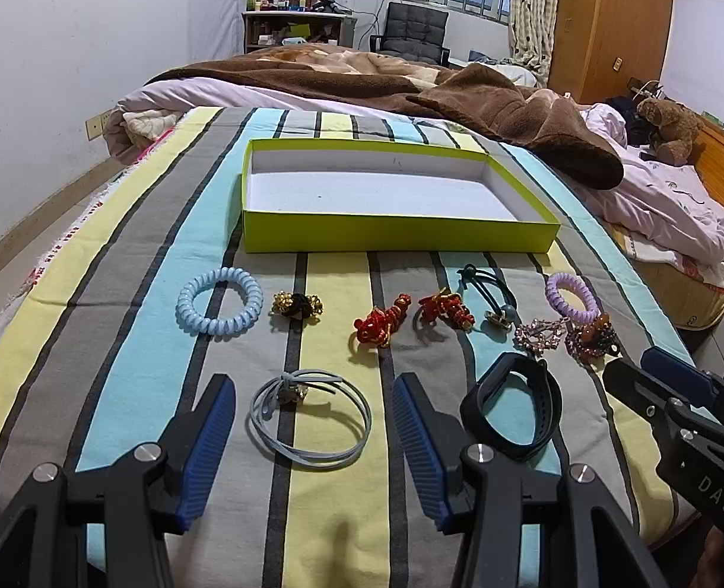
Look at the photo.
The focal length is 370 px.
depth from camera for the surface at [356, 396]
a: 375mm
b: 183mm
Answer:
b
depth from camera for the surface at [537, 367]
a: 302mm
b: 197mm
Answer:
b
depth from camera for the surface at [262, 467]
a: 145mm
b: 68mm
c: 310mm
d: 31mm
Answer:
a
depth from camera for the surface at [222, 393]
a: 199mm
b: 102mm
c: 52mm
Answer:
b
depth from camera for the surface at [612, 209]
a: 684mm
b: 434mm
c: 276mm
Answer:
a
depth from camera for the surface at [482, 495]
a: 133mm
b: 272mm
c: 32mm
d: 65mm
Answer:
d
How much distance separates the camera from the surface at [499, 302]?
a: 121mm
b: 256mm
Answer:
b
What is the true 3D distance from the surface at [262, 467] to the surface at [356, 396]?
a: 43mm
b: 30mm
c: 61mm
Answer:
c
